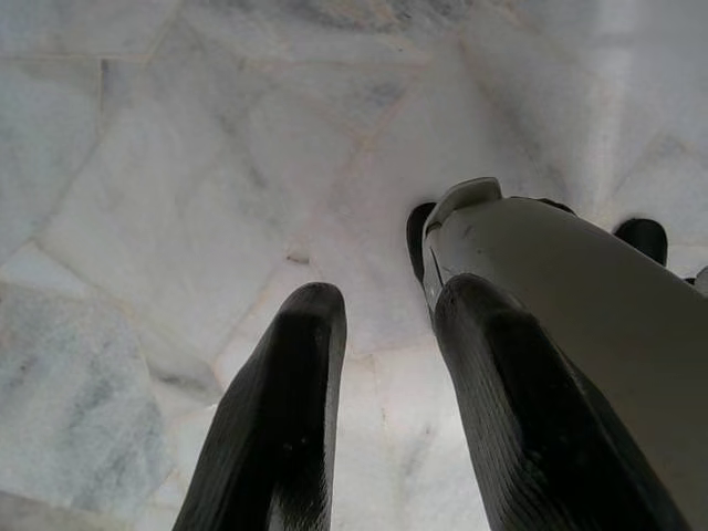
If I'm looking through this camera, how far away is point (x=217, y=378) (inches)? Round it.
~27 in
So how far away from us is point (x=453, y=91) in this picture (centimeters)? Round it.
~62 cm
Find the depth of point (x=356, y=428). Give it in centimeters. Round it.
~68 cm
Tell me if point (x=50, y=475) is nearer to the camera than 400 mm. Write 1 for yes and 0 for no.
0
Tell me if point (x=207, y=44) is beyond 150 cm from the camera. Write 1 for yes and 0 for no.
0
